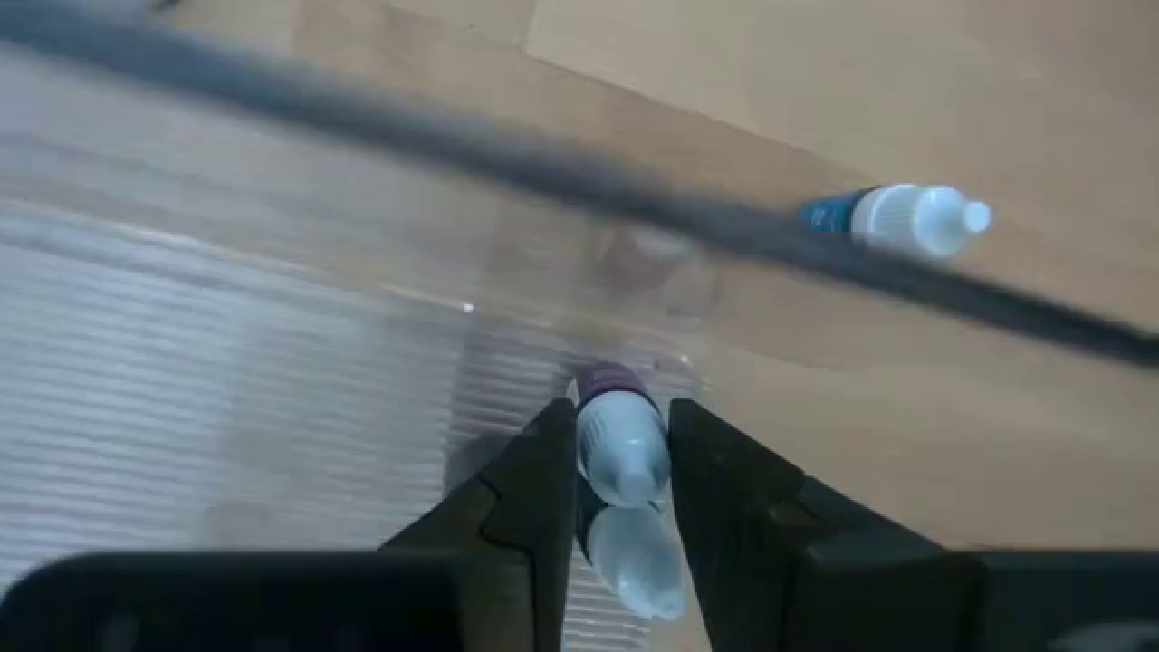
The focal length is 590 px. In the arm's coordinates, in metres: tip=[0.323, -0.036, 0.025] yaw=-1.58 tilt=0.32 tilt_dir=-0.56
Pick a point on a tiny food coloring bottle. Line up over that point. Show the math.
Tiny food coloring bottle: at (622, 441)
Where the gripper would land: (636, 426)
Gap right in the picture ≈ -0.004 m
Gap up in the picture ≈ 0.000 m
Picture right, in the arm's axes = (cos(yaw), sin(yaw)) = (cos(-1.58), sin(-1.58)) = (-0.009, -1.000)
Picture up, in the arm's axes = (-sin(yaw), cos(yaw)) = (1.000, -0.009)
Move = gap right × picture right + gap up × picture up = -0.004 × (-0.009, -1.000) + 0.000 × (1.000, -0.009) = (0.000, 0.004) m
New position = tip + move = (0.323, -0.036) + (0.000, 0.004) = (0.323, -0.032) m
Length of the move = √(0.000² + 0.004²) = 0.004 m
Lined up already (within 0.02 m)? 0.004 < 0.02, so yes
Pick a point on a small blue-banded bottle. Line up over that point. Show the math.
Small blue-banded bottle: at (899, 214)
Where the gripper would land: (636, 426)
Gap right in the picture ≈ 0.063 m
Gap up in the picture ≈ 0.042 m
Picture right, in the arm's axes = (cos(yaw), sin(yaw)) = (cos(-1.58), sin(-1.58)) = (-0.009, -1.000)
Picture up, in the arm's axes = (-sin(yaw), cos(yaw)) = (1.000, -0.009)
Move = gap right × picture right + gap up × picture up = 0.063 × (-0.009, -1.000) + 0.042 × (1.000, -0.009) = (0.041, -0.063) m
New position = tip + move = (0.323, -0.036) + (0.041, -0.063) = (0.364, -0.099) m
Length of the move = √(0.041² + (-0.063)²) = 0.075 m
Lined up already (within 0.02 m)? 0.075 ≥ 0.02, so no
